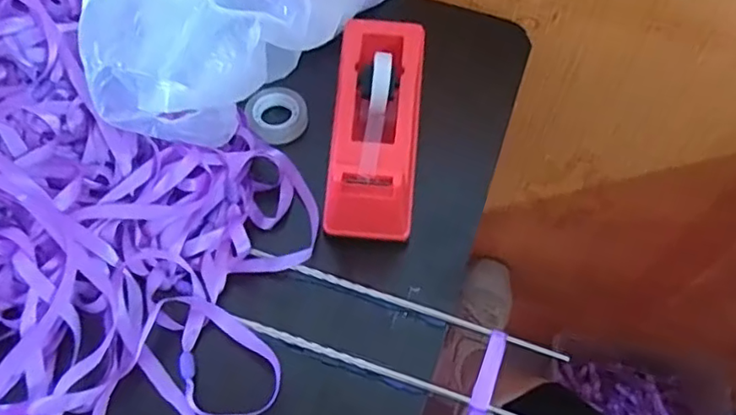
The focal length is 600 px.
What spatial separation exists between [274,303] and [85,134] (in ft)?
0.58

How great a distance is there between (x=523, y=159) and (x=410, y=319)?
418mm

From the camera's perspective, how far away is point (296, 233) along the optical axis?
1.465 ft

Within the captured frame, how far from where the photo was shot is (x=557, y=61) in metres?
0.60

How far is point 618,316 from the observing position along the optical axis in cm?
99.7

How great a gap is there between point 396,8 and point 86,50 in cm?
39.0

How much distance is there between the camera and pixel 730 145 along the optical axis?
630 millimetres

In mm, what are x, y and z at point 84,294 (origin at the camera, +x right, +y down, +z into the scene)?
(-181, 56, 389)

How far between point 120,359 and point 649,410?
0.92m

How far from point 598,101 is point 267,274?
0.42 metres

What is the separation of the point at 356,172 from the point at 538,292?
778 mm

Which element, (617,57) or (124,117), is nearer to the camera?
(124,117)

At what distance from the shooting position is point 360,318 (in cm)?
39.8

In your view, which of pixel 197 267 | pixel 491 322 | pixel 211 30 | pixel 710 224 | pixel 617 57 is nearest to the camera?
pixel 211 30

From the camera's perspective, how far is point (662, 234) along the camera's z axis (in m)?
0.83

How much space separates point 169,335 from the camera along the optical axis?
0.40 m

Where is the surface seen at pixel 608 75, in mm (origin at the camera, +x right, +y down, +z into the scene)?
(244, -133, 604)

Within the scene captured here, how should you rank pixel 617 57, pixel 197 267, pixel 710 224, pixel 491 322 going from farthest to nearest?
1. pixel 491 322
2. pixel 710 224
3. pixel 617 57
4. pixel 197 267

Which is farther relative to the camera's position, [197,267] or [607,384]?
[607,384]

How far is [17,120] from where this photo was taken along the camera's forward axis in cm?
42.3

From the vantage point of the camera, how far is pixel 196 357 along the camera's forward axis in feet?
1.26

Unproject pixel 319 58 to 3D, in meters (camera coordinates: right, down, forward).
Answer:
(-0.039, -0.119, 0.492)

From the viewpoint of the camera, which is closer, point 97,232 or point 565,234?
point 97,232
